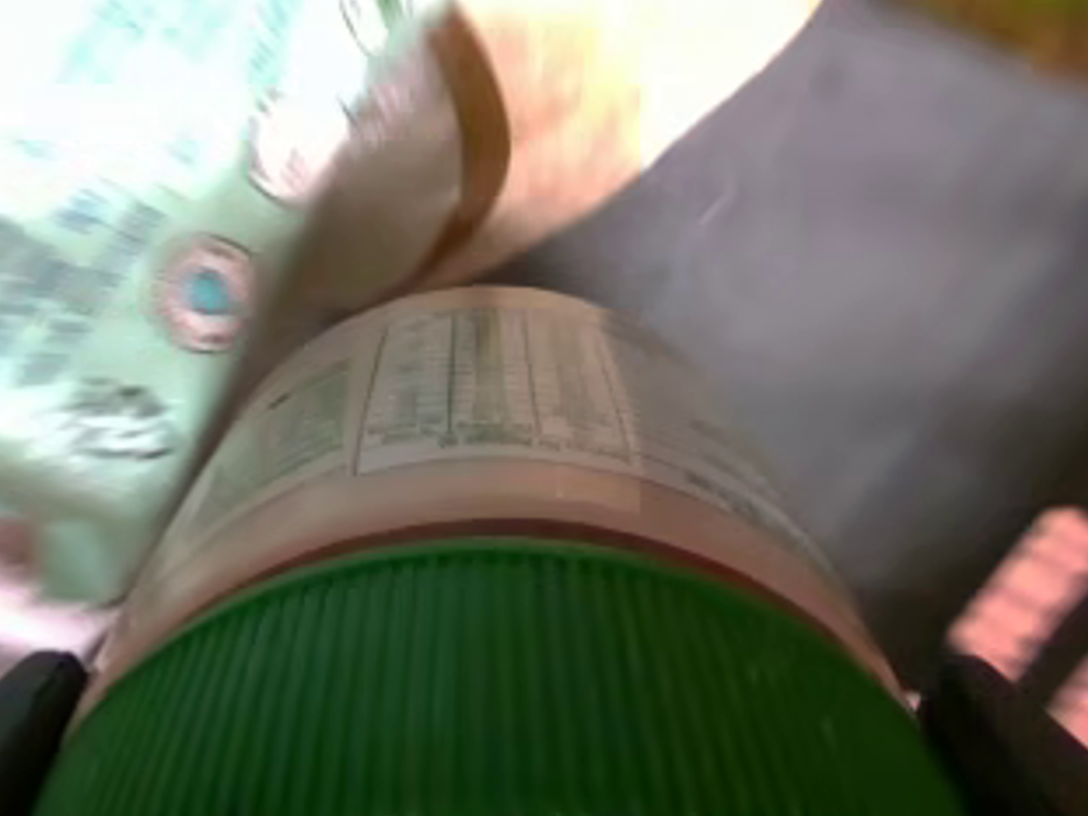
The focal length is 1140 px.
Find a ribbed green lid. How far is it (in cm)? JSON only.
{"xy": [498, 702], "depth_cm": 6.2}
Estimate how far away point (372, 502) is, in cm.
7.8
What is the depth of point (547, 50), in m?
0.155
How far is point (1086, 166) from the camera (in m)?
0.169
